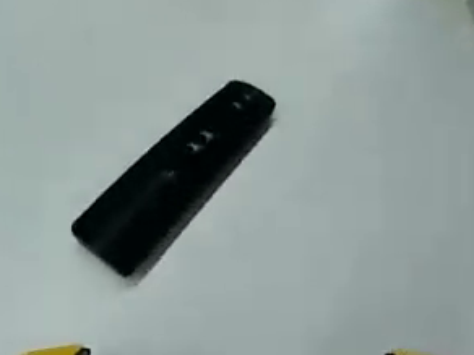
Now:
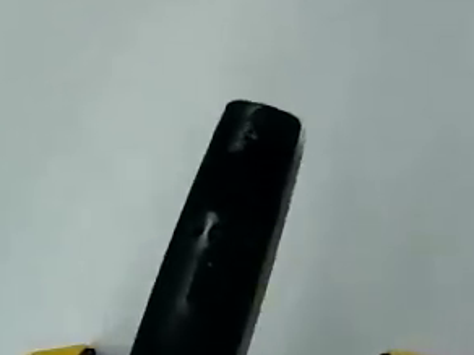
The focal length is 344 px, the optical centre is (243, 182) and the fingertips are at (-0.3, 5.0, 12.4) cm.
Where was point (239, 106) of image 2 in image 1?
[240, 84]
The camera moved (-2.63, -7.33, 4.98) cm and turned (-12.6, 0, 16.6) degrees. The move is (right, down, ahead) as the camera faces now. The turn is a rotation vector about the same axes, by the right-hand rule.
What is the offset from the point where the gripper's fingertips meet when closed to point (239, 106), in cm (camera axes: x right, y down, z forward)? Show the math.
Match in image 1: (240, 84)
Lens distortion: small
Corrected for the turn = (240, 84) rotated by (12.6, 0, -16.6) degrees = (198, 2)
Disparity in y = 2 - 106 = -104 px
Pixels from centre = 2 - 182 = -180 px
Depth = (focal length * move down - pixels from centre * move ahead) / disparity = (344 * (-7.33) - (-180) * 4.98) / (-104) = (-2521.52 - (-896.4)) / (-104) = -1625.12 / (-104) = 15.6 cm
Right of the camera = (x - centre x) * depth / focal length = (239 - 243) * 15.6 / 344 = -0.2 cm
Down from the camera = (y - centre y) * depth / focal length = (106 - 182) * 15.6 / 344 = -3.4 cm
Offset = (right, down, depth) - fingertips = (-0.2, -3.4, 15.6) - (-0.3, 5.0, 12.4) = (0.1, -8.4, 3.2) cm
Would the fingertips close on that exact spot? no
